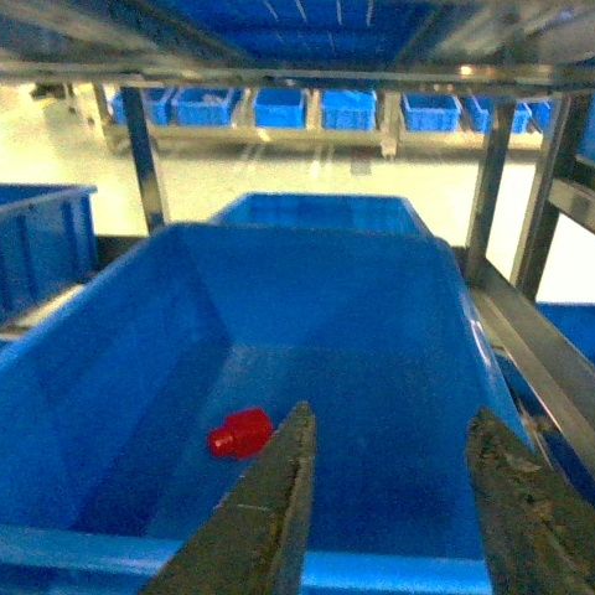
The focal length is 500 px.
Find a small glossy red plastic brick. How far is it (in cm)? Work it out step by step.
Location: (246, 430)
Opposite edges: (208, 445), (272, 425)
Size in pixels = sqrt((272 - 208)^2 + (445 - 425)^2) = 67 px
Actual size: about 6.0 cm
Distance = focal length * actual size / size in pixels = 500 * 6.0 / 67 = 44.8 cm
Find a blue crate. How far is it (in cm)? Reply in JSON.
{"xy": [78, 465], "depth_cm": 38.9}
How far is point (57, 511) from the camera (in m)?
0.362
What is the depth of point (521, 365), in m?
0.737
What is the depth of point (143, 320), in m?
0.499
